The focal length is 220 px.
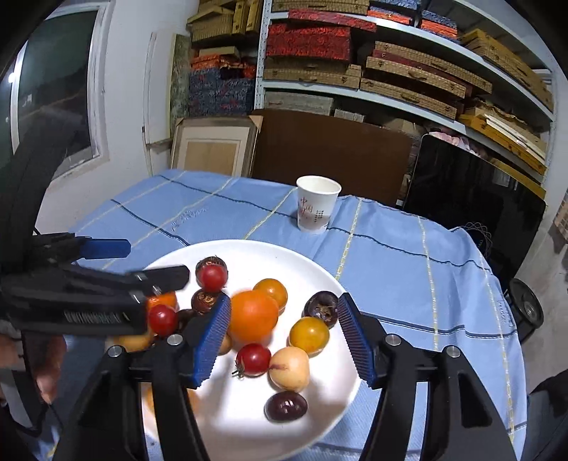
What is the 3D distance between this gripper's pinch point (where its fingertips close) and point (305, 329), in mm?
70

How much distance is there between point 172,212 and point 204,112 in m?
1.27

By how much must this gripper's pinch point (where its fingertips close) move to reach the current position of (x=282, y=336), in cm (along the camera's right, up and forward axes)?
(-0.4, -6.2, 8.3)

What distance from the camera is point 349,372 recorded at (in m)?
0.16

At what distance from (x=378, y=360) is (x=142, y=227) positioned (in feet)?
1.38

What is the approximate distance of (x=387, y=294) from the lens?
0.906 feet

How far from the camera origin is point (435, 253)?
0.36 m

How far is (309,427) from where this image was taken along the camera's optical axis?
0.403ft

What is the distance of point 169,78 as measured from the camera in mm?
1021

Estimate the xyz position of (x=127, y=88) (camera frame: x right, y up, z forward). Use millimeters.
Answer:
(-951, 926, 802)

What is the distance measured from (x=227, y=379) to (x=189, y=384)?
134 mm

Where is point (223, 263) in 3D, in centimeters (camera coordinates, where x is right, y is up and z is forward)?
(-7.5, -2.6, 25.9)

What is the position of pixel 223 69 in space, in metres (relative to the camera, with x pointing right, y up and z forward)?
(-0.429, 1.195, 1.117)

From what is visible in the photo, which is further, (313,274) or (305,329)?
(313,274)

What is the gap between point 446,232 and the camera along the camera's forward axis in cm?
42.2

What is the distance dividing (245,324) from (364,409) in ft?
0.47

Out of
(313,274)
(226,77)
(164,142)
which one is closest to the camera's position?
(313,274)

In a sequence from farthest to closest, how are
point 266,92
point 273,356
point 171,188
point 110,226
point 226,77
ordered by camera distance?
point 226,77
point 266,92
point 171,188
point 110,226
point 273,356

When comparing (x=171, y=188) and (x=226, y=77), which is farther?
(x=226, y=77)

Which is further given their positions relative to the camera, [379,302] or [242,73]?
[242,73]

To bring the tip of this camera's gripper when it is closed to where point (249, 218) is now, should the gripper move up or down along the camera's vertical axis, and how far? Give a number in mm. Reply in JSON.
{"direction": "up", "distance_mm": 79}

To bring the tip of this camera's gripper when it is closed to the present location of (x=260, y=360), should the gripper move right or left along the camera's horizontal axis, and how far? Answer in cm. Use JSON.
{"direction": "left", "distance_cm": 2.2}

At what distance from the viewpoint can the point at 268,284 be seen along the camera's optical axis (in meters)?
0.22

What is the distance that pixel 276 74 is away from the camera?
0.95 m

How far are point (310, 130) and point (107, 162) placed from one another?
1.22 meters

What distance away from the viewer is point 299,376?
0.484 feet

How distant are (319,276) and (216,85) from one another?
1.50 m
